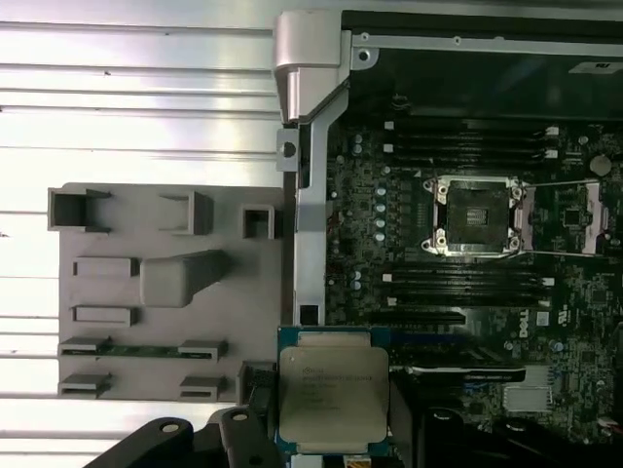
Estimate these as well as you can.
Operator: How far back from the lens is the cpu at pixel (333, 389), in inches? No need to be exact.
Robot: 6 inches
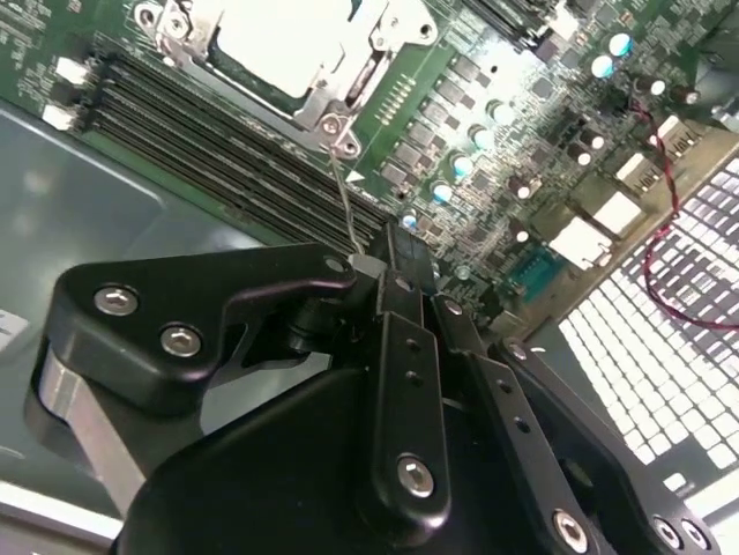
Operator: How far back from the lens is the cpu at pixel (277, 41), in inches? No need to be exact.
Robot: 7 inches
